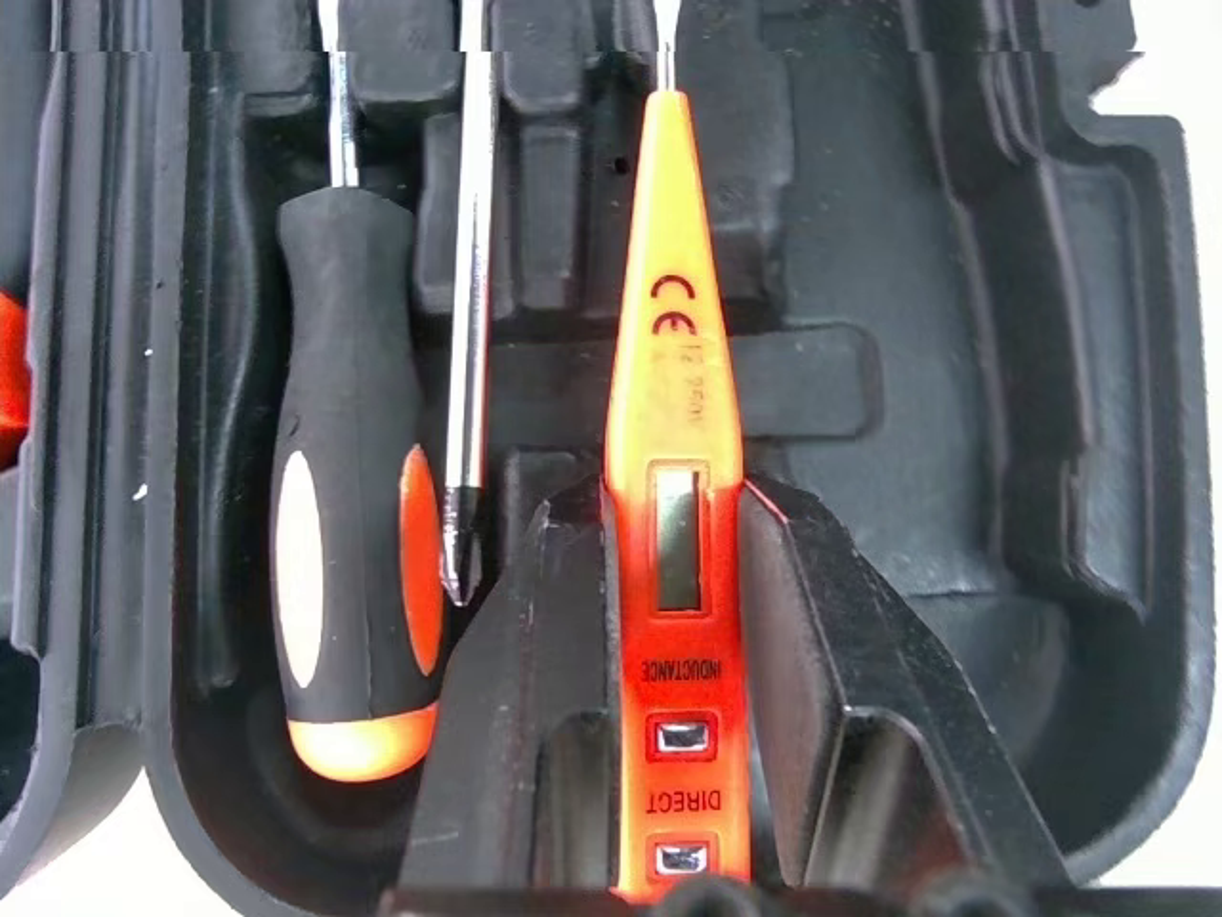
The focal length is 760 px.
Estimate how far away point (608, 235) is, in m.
0.116
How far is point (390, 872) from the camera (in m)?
0.099
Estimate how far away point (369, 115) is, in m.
0.113
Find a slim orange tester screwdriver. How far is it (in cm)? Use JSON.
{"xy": [673, 419], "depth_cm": 9.1}
